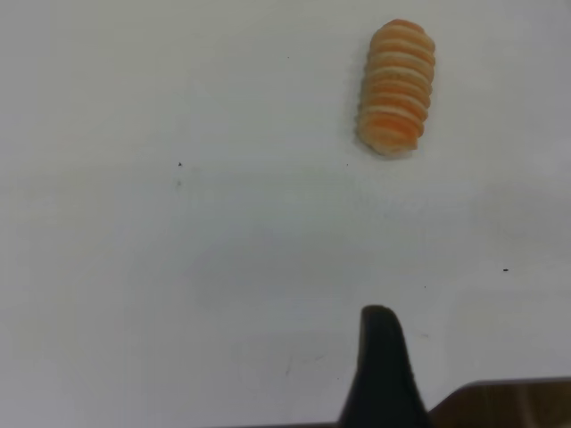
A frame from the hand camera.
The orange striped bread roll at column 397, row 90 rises 0.038 m from the tabletop.
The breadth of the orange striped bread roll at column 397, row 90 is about 0.063 m.
